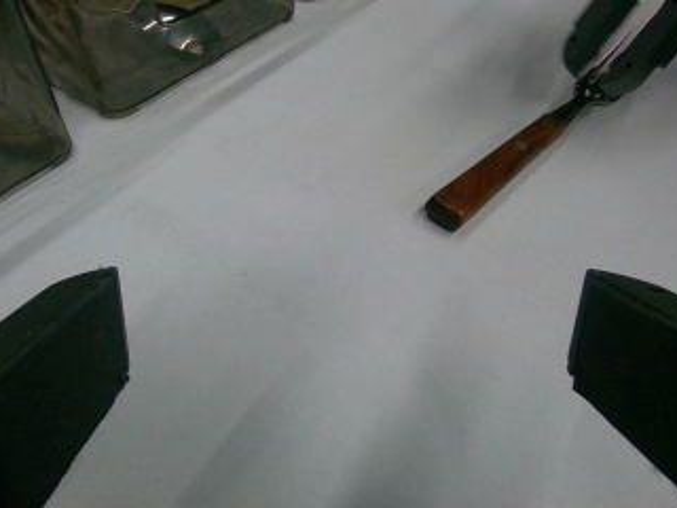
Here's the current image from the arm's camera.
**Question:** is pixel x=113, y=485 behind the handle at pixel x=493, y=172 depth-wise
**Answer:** no

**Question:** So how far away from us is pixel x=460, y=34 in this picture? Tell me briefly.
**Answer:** 0.302 m, roughly.

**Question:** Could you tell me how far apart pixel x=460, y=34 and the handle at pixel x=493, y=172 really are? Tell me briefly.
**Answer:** It's about 0.150 m.

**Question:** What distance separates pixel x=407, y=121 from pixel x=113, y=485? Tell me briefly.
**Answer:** Around 0.196 m.

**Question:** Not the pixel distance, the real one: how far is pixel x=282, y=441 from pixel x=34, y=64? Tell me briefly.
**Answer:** About 0.155 m, straight-line.

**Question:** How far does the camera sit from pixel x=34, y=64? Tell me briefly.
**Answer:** 0.157 m.

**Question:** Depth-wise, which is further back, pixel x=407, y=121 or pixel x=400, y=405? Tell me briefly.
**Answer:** It's pixel x=407, y=121.

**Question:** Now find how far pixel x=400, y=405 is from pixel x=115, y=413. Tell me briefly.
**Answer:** Roughly 0.083 m.

